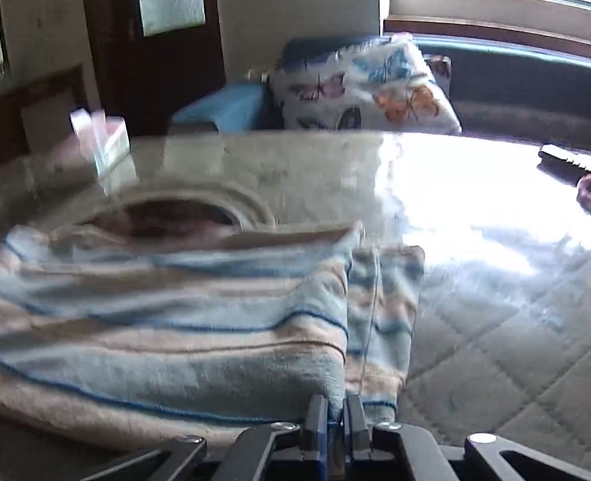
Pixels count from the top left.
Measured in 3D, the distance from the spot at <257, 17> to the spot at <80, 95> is 49.2 inches.
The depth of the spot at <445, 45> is 64.0 inches.
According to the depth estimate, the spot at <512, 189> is 16.4 inches from the camera.
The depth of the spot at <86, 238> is 14.3 inches.
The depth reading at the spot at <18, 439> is 7.8 inches.
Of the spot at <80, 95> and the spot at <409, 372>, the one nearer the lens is the spot at <409, 372>.
